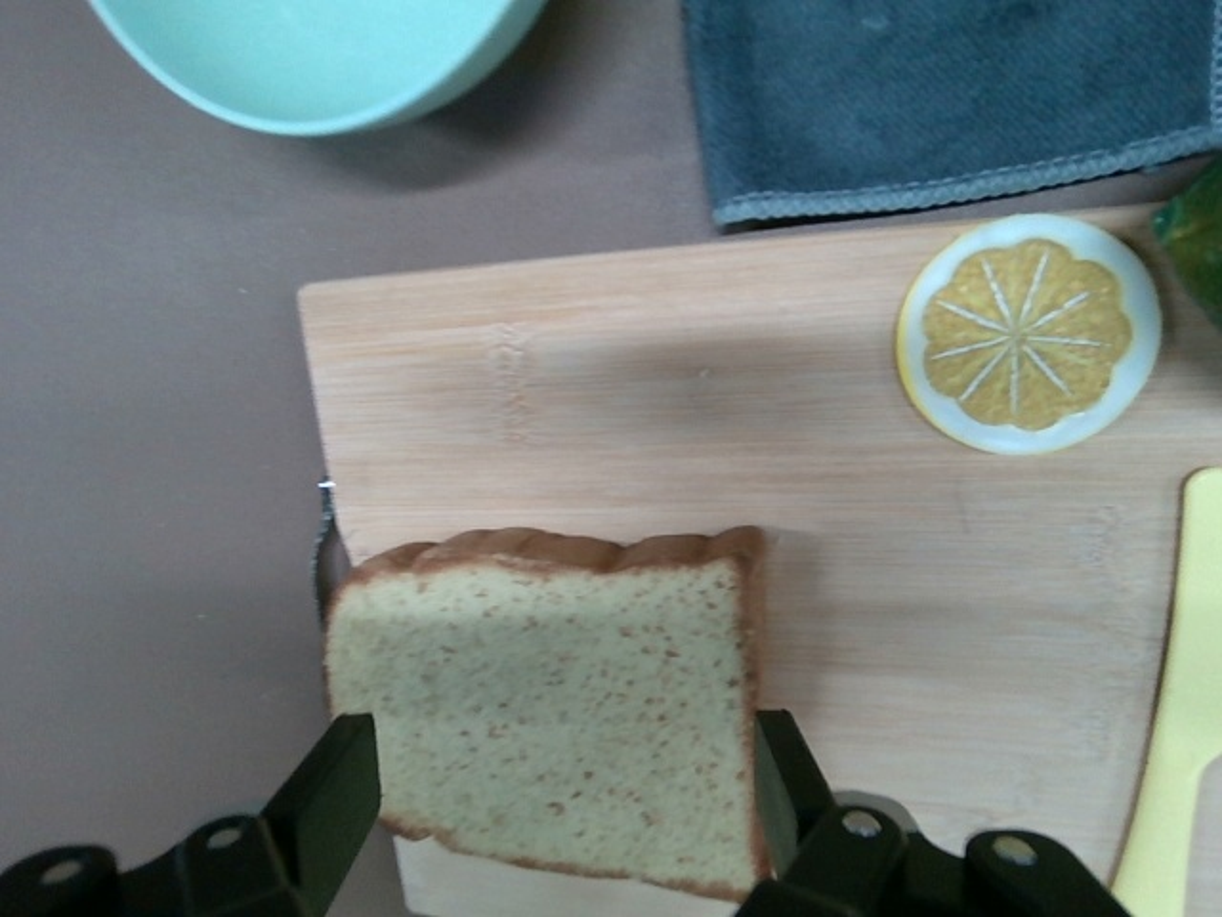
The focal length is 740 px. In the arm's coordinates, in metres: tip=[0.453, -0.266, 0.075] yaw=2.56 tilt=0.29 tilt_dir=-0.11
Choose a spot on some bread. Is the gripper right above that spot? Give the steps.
Bread: at (558, 686)
Going straight down, the gripper lands at: (622, 627)
Error right in the picture ≈ -0.020 m
Error up in the picture ≈ -0.022 m
Picture right, in the arm's axes = (cos(yaw), sin(yaw)) = (cos(2.56), sin(2.56)) = (-0.836, 0.549)
Picture up, in the arm's axes = (-sin(yaw), cos(yaw)) = (-0.549, -0.836)
Move = error right × picture right + error up × picture up = -0.020 × (-0.836, 0.549) + (-0.022) × (-0.549, -0.836) = (0.029, 0.007) m
Goal = tip + move = (0.453, -0.266) + (0.029, 0.007) = (0.482, -0.259) m
Length of the move = √(0.029² + 0.007²) = 0.030 m
Lined up (within 0.02 m)? 0.030 ≥ 0.02, so no
